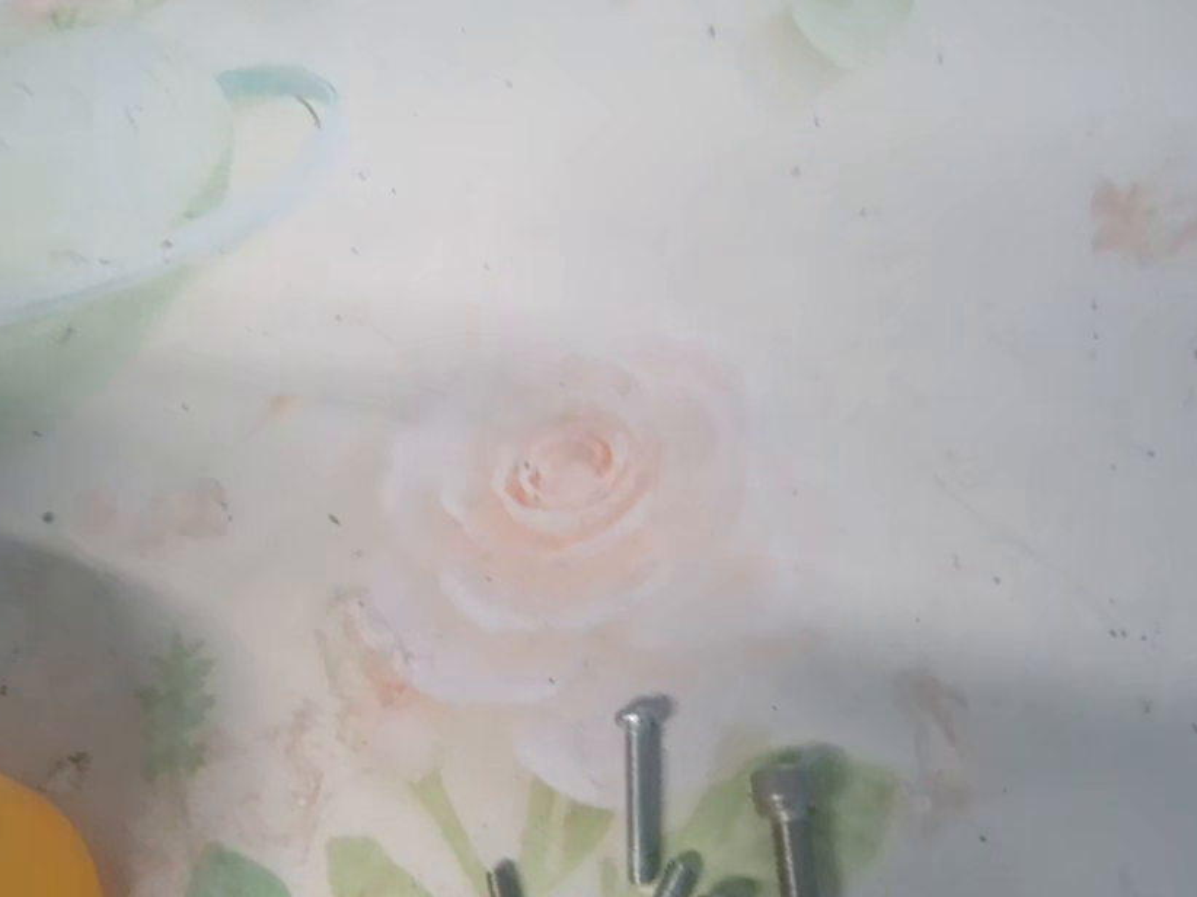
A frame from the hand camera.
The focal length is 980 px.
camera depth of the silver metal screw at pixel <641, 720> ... 212mm
